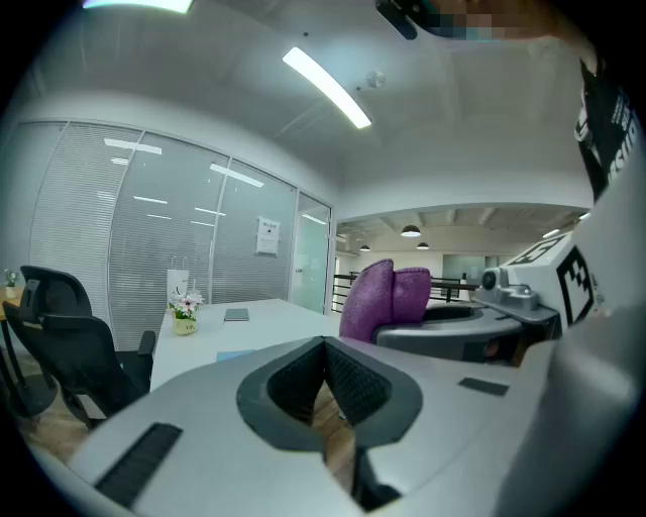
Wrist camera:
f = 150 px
From where this photo was taken, how far away is the grey notebook at (x=235, y=315) in m? Just the number.
Answer: 0.89
Distance of the spot at pixel (x=348, y=349) from the lens in m? Just the number.
Answer: 0.09
For the purple cloth at (x=389, y=298) and the spot at pixel (x=308, y=225), whose distance to the camera is larger?
Answer: spot at pixel (x=308, y=225)
Which would the camera see as farther away: the spot at pixel (x=424, y=255) or the spot at pixel (x=330, y=236)?
Answer: spot at pixel (x=424, y=255)
Range to the spot at pixel (x=389, y=195) in m? Just the number.
Answer: 2.43
In this picture, how far from the camera is the spot at pixel (x=405, y=156) in m? Just the number.
Answer: 2.20
